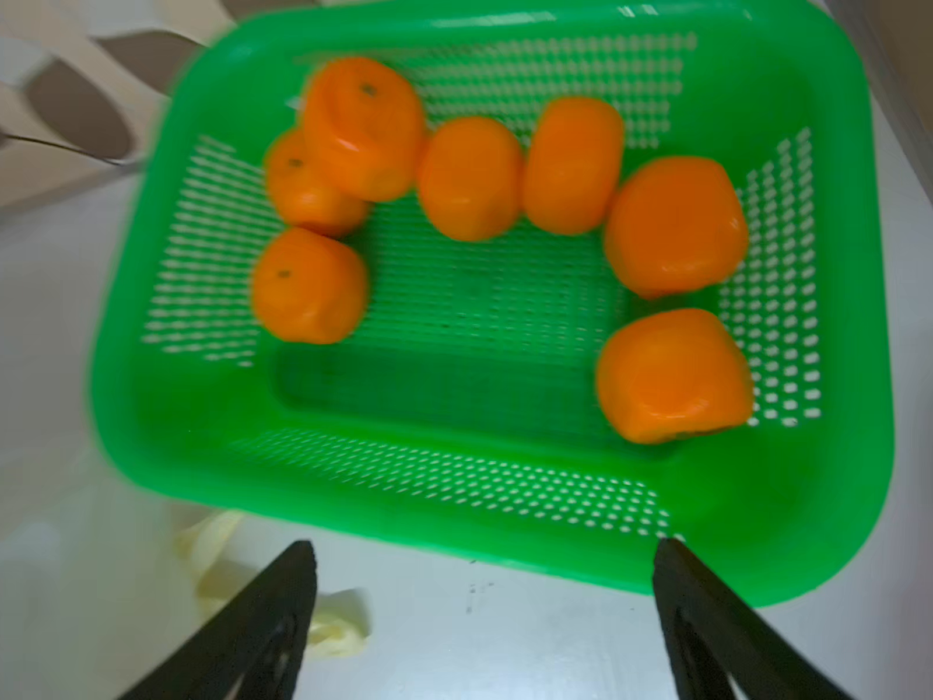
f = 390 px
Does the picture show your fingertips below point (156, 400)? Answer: Yes.
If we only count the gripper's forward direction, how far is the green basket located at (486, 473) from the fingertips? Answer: About 0.108 m.
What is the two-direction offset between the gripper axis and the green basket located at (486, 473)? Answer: 0.002 m right and 0.075 m down.
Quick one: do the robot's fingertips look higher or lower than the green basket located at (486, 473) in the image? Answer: Lower.
